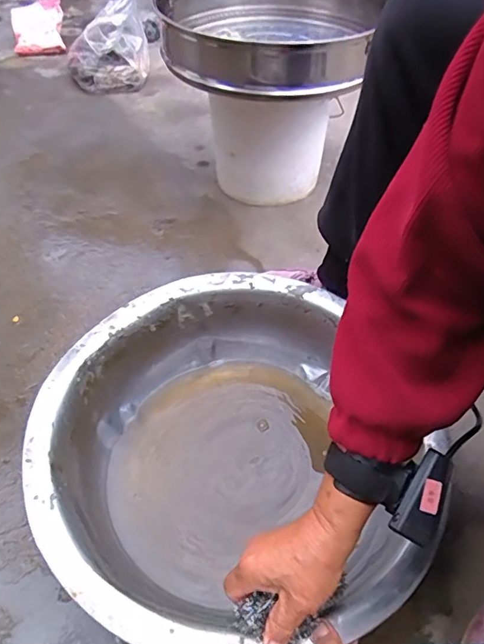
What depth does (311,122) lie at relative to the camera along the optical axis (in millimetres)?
879

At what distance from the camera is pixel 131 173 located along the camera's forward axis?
3.491 ft

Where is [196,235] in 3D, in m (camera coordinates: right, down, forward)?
(-0.090, -0.169, 0.926)

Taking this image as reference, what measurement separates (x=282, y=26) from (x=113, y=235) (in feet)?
1.744

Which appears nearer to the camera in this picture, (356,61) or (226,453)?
(226,453)

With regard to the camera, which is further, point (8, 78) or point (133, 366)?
point (8, 78)

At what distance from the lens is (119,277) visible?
84.3cm

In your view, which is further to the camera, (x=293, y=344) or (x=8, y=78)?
(x=8, y=78)

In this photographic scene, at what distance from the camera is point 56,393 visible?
52.9cm

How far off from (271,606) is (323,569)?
62mm

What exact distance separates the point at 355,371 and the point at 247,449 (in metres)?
0.309

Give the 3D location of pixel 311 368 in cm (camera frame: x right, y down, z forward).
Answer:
(10.1, 6.8, 67.1)

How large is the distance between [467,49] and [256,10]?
81.7cm

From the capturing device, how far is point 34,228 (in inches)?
36.96

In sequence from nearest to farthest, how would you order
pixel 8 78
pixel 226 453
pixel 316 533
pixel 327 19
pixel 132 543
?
1. pixel 316 533
2. pixel 132 543
3. pixel 226 453
4. pixel 327 19
5. pixel 8 78

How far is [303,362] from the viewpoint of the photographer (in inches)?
26.49

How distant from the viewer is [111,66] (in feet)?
4.331

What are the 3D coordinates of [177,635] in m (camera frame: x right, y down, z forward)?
(-0.053, 0.259, 0.382)

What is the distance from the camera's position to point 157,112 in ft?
4.175

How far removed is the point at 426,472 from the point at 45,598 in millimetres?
433

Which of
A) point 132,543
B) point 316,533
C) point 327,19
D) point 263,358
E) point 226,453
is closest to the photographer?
point 316,533

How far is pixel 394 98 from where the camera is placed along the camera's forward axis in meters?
0.449

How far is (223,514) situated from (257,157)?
0.622 metres
